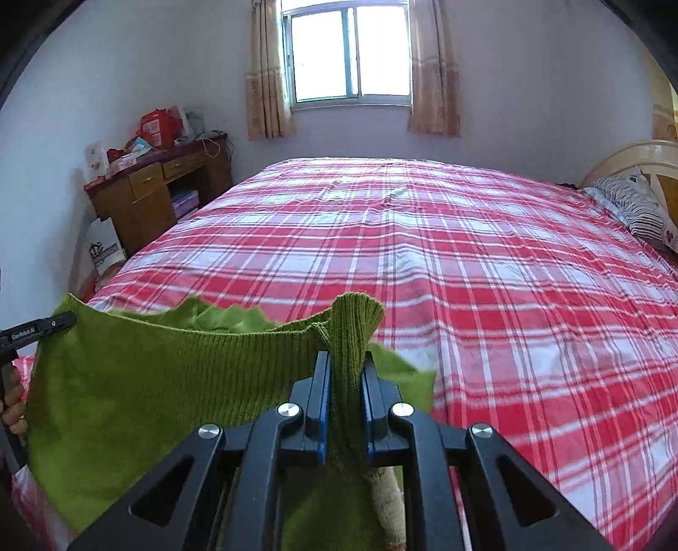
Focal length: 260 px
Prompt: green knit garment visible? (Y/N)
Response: Y.

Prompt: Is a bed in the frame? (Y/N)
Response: Y.

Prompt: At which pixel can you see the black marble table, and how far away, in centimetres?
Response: I can't answer that: there isn't a black marble table in the photo.

